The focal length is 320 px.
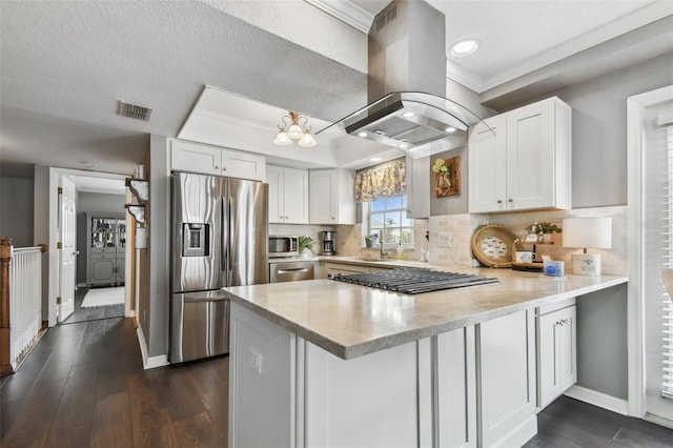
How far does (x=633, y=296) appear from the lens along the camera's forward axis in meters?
2.14

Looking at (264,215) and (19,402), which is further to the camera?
(264,215)

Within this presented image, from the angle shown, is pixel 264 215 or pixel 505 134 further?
pixel 264 215

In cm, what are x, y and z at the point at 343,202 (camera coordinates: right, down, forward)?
(10, -31, 459)

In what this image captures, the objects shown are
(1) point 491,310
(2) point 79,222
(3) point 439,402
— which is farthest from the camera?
(2) point 79,222

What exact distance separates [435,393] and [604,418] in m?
1.68

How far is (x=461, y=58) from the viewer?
2328 millimetres

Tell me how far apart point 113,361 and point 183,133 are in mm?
2353

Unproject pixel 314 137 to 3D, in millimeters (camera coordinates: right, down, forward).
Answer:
(-281, -1130, 4125)

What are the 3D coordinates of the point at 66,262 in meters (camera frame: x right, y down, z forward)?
(-4.11, 0.58, 4.82)

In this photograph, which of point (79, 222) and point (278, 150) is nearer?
point (278, 150)

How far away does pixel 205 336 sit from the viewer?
3133mm

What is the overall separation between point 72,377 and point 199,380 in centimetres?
111

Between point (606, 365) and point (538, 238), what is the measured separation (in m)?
0.99

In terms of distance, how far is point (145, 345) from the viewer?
3.26 metres

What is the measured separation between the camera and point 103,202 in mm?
8336

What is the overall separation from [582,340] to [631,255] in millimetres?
721

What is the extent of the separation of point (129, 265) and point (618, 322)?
5.92 metres

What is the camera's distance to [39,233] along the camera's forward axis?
4.38m

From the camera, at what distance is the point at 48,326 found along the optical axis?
168 inches

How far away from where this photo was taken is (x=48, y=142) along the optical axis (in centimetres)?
327

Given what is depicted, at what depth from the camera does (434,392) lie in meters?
1.36

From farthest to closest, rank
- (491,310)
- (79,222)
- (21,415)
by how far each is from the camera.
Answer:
(79,222)
(21,415)
(491,310)
